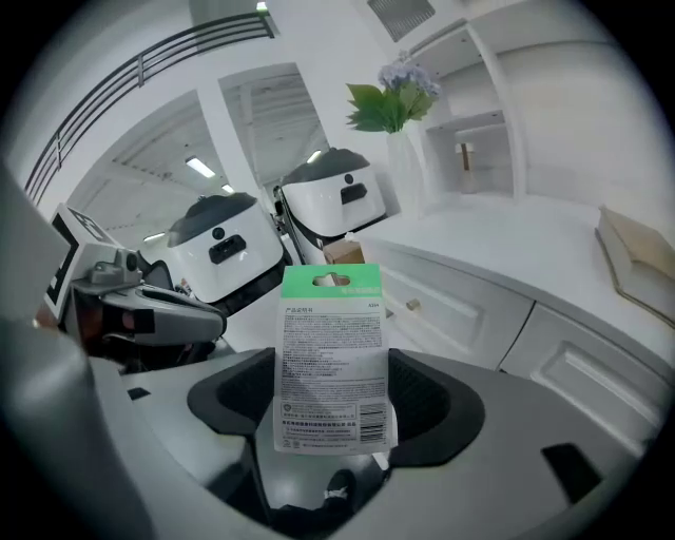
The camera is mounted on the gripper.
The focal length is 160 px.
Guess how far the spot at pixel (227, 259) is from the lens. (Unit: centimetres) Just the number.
61

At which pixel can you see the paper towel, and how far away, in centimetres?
no paper towel visible

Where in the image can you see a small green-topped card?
(328, 358)

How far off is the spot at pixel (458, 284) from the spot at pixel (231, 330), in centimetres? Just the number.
88

